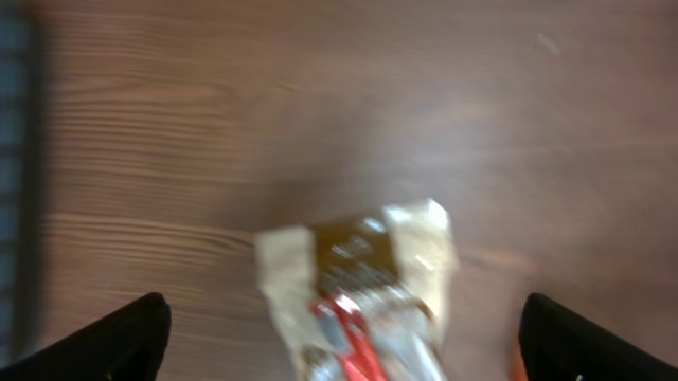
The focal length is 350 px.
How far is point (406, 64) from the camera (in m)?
0.287
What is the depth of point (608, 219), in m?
0.281
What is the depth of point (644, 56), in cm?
27.7
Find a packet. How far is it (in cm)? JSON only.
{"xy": [356, 271], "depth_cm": 27.1}
